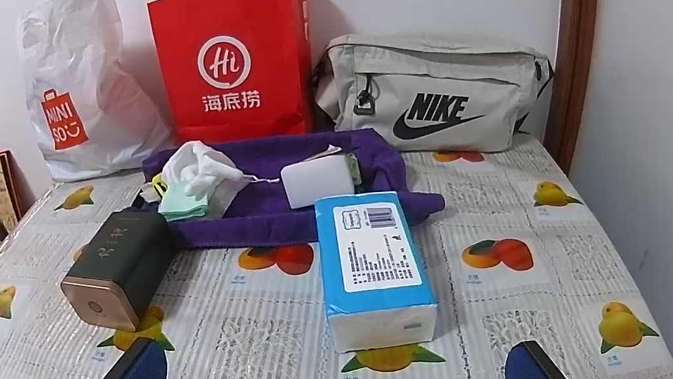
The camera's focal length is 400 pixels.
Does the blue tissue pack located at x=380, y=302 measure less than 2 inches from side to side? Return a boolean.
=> false
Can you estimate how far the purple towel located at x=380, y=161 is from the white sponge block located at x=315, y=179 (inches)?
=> approx. 3.9 inches
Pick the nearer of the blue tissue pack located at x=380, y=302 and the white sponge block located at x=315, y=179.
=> the blue tissue pack
